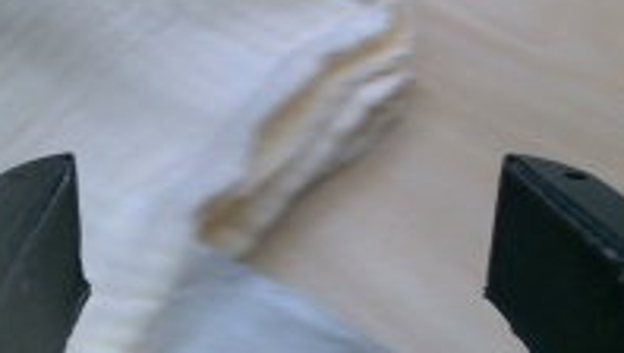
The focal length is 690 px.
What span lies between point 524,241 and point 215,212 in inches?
4.05

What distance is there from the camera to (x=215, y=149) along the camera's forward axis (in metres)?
0.196

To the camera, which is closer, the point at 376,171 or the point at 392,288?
the point at 392,288

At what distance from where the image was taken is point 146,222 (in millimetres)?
185

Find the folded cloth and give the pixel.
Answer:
(143, 77)

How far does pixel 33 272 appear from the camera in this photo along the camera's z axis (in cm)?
7.7

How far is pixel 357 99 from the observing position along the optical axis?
0.199 metres

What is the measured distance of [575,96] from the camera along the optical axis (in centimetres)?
20.0

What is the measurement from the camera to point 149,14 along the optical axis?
238mm

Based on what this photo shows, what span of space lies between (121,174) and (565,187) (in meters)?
0.136

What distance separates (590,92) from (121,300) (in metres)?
0.140

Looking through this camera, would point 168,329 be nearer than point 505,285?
No

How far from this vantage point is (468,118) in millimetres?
198

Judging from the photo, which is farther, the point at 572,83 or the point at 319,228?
the point at 572,83

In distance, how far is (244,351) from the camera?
162 millimetres

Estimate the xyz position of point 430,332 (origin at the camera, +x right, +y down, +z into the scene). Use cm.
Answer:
(2.6, 3.6, 16.2)

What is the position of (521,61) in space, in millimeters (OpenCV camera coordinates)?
(61, -34, 209)

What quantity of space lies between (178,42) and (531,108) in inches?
4.43
